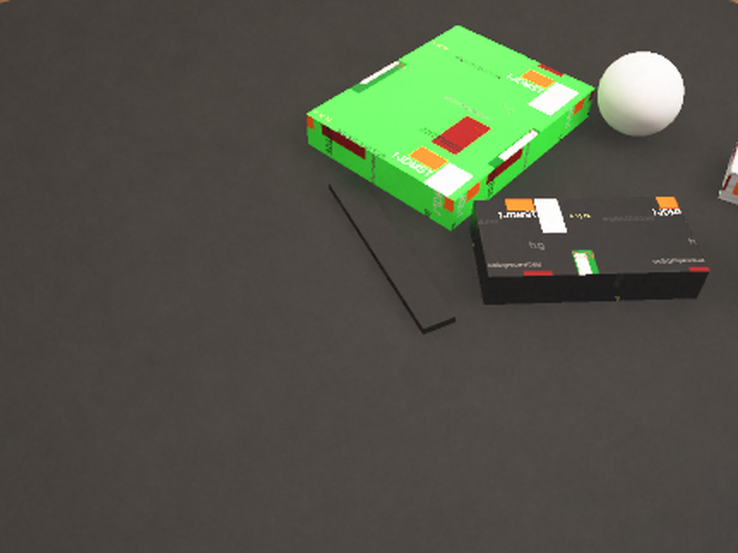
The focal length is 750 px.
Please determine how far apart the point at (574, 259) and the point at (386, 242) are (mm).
107

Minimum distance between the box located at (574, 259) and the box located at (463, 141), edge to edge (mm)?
7

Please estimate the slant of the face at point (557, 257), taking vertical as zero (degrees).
90

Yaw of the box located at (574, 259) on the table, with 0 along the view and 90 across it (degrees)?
88

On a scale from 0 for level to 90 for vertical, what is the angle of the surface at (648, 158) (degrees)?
0

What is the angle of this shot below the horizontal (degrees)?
48

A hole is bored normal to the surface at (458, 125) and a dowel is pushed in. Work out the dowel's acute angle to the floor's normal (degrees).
0

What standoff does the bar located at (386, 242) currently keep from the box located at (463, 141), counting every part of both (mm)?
4

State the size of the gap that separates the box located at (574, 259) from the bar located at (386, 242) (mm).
20

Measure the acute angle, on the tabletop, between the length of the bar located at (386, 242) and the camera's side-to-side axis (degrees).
65

